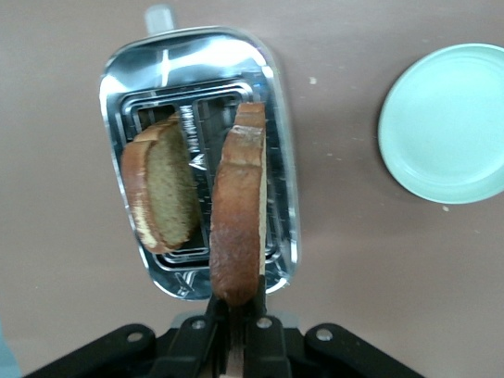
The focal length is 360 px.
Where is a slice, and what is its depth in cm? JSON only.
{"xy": [159, 187], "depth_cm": 29.0}
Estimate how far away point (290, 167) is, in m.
0.311
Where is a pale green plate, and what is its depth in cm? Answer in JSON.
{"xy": [466, 116], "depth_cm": 45.0}
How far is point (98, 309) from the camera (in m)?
0.583
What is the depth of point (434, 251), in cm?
50.8
